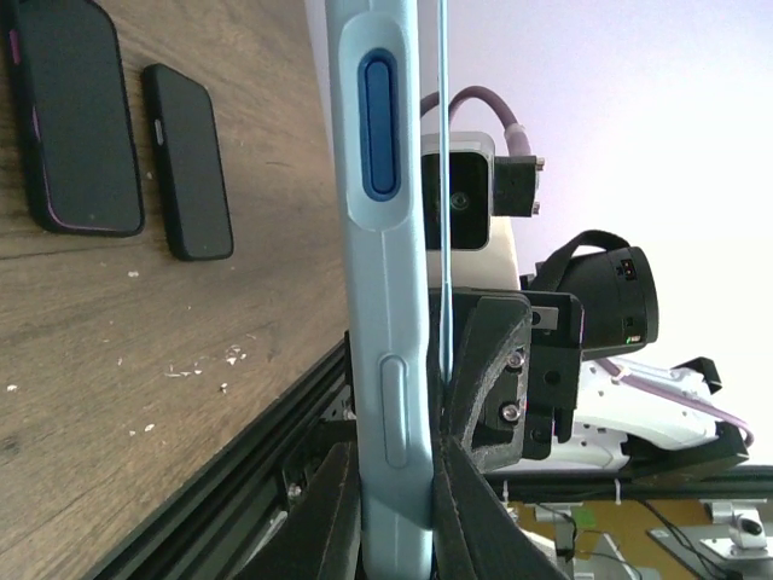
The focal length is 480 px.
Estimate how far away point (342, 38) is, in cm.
6.5
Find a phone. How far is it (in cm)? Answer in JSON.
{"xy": [178, 103], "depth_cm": 37.0}
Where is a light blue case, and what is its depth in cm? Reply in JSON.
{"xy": [371, 33], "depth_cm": 6.5}
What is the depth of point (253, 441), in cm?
44.2
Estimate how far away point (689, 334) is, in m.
0.763
